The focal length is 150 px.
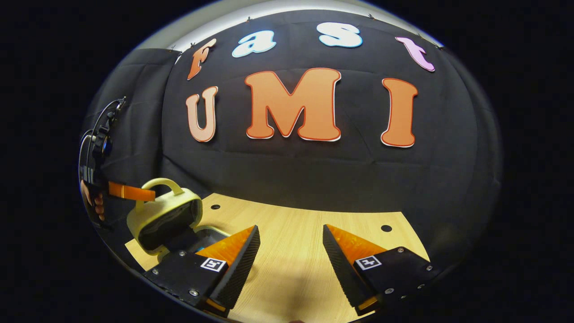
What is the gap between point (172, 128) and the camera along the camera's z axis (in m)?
0.667

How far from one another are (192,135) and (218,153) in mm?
215

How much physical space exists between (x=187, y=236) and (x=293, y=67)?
2.461 feet

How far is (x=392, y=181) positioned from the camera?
0.471 meters

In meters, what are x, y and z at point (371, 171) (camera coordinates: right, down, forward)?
(0.308, 0.023, 0.481)

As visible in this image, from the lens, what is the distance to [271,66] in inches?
16.25

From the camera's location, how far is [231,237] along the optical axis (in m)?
0.114

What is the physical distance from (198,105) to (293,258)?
2.779 ft

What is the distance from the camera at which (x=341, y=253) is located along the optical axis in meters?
0.087

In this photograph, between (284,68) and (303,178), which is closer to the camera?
(284,68)

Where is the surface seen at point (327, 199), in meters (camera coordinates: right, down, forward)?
(0.162, 0.163, 0.590)

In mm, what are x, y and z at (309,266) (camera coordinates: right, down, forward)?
(60, 349, 340)

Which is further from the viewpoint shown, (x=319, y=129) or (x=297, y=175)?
(x=297, y=175)

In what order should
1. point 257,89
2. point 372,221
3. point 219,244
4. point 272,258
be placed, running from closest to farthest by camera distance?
point 219,244 → point 272,258 → point 257,89 → point 372,221

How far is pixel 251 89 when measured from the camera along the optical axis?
1.519 ft

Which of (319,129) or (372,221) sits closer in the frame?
(319,129)

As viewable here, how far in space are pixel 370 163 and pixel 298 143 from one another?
0.277 m

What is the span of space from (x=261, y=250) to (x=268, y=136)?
467 millimetres

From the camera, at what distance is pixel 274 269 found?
12.93 inches

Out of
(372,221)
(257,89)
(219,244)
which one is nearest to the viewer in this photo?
(219,244)

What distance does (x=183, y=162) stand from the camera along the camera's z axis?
2.411 ft

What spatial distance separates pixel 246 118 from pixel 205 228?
19.38 inches

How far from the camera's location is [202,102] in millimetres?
545
